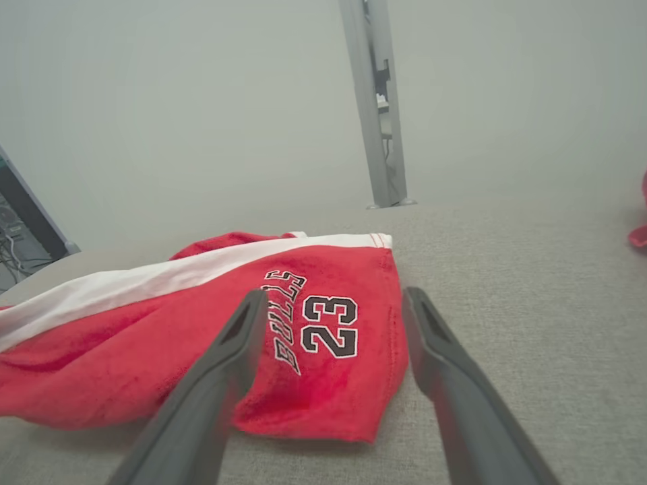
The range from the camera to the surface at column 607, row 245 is 9 in.
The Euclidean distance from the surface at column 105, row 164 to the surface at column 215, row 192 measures 11 in.
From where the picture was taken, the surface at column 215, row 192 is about 31 in away.
